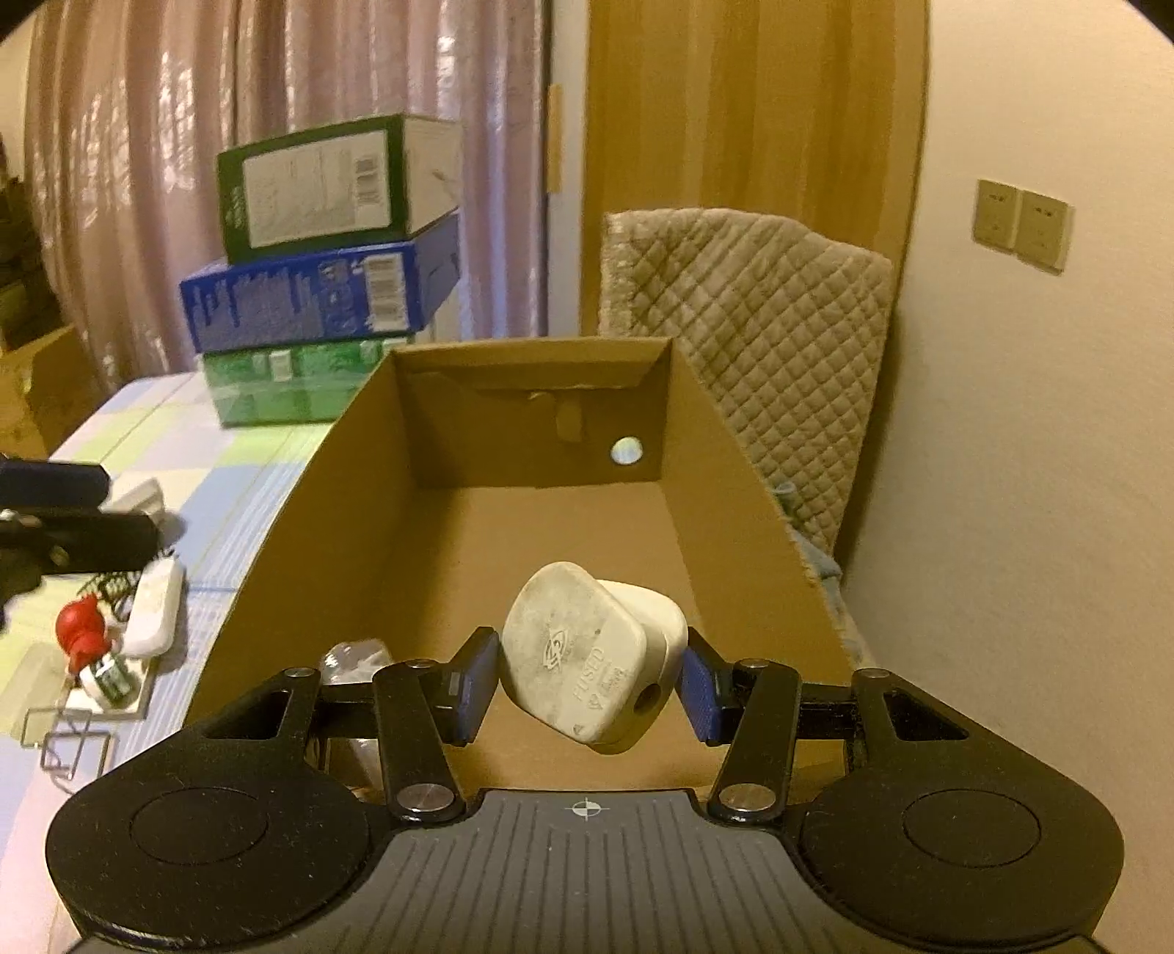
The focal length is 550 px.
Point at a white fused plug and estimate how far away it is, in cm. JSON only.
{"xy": [591, 661], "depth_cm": 11.9}
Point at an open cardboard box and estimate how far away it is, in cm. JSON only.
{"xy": [309, 500], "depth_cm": 24.5}
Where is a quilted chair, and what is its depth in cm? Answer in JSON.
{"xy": [742, 323], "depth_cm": 67.5}
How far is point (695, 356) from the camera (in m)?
0.683
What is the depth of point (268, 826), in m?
0.046
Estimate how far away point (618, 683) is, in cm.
11.2
